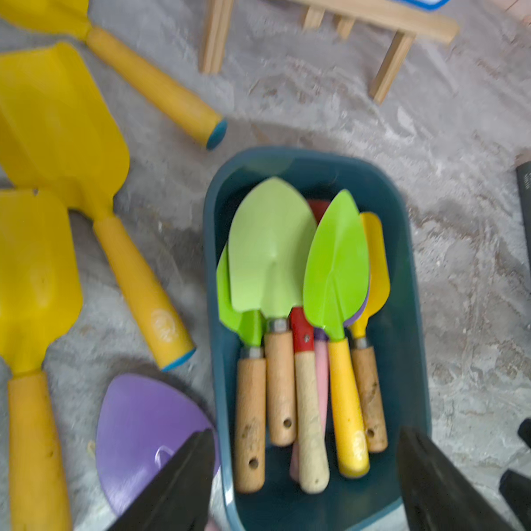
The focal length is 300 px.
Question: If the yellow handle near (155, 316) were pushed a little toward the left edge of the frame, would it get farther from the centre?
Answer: yes

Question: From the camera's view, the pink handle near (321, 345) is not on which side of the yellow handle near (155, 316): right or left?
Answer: left

